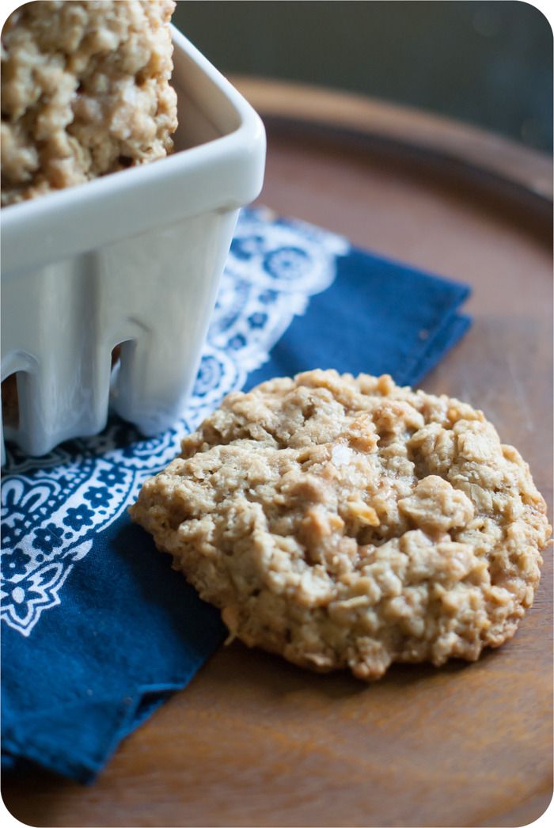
[request] Quick check: width of the golden brown cookie crust seen at (353, 522)?
[reply] 8.3 centimeters
